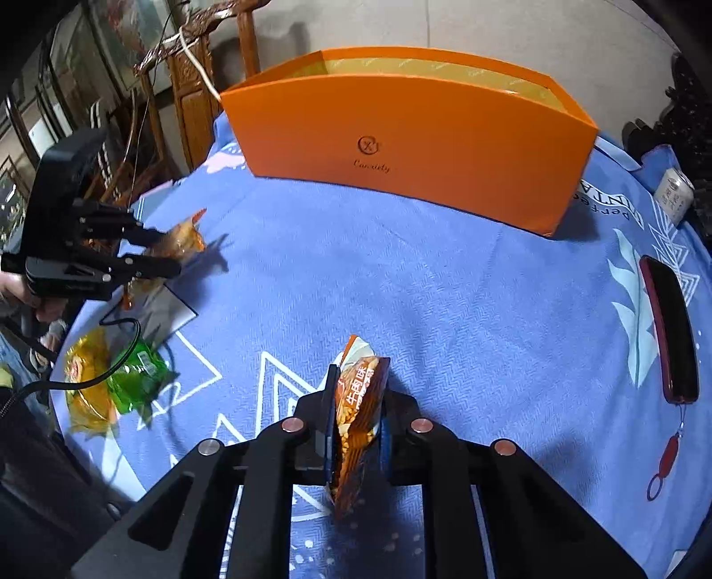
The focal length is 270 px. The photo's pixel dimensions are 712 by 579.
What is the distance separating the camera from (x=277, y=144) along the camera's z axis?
0.769 feet

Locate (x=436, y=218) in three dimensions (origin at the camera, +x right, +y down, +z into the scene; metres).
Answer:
(0.068, -0.072, 0.220)

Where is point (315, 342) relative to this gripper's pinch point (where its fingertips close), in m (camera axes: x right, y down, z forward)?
(-0.029, -0.011, 0.047)

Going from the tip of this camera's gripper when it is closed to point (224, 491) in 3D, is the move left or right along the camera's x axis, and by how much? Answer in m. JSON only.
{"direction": "left", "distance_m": 0.036}

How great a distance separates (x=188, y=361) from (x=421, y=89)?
10.21 inches

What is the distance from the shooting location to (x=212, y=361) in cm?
17.6

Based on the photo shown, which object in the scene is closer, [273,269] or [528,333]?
[528,333]

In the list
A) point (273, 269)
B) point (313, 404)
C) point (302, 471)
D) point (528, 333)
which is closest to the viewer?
point (302, 471)

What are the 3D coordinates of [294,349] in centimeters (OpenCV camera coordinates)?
(-4.1, 3.0, 17.5)

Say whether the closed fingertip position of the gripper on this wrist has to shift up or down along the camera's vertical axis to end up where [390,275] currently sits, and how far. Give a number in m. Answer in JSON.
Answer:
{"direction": "up", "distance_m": 0.057}

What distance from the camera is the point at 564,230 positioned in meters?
0.200

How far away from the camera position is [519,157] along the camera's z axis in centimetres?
15.2

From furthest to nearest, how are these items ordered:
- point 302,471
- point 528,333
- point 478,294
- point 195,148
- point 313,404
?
point 195,148, point 478,294, point 528,333, point 313,404, point 302,471

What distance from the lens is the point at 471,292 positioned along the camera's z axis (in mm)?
181

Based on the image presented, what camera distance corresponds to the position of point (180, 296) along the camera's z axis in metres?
0.212

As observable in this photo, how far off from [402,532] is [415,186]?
254 millimetres

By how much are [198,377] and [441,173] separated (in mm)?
245

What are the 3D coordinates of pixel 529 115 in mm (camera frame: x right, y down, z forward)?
(113, -123, 121)

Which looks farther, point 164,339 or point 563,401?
point 164,339

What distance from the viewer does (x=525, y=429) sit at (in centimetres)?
12.7

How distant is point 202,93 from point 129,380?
70.3 centimetres

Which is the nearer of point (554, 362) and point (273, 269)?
point (554, 362)

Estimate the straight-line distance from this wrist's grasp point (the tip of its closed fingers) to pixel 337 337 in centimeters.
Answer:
5.1

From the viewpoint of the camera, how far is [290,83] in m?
0.165

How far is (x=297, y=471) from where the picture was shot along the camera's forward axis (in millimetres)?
62

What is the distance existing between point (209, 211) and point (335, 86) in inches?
7.82

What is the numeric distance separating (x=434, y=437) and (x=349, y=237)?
17.9 cm
